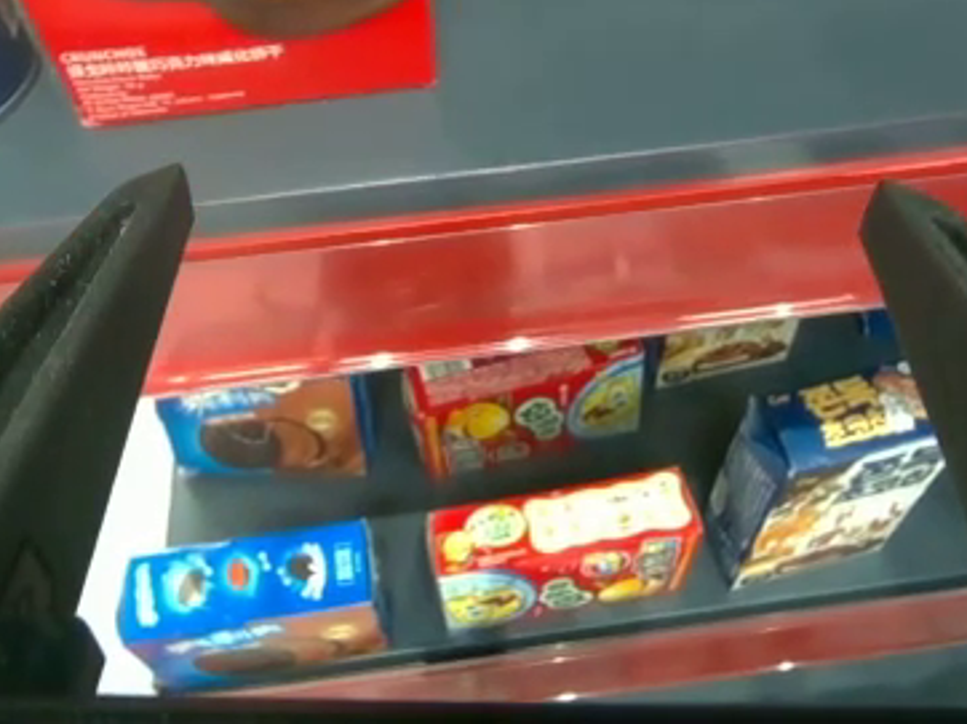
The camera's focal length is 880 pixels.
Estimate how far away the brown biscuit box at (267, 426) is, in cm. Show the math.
Physical span: about 11.9 cm
Edges: (166, 426), (369, 426)
Span in pixels = 369 - 166 = 203 px
Depth = focal length * physical span / span in pixels = 880 * 11.9 / 203 = 51.6 cm
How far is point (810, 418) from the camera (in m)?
0.403
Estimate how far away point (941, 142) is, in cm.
20.9
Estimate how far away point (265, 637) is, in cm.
43.2
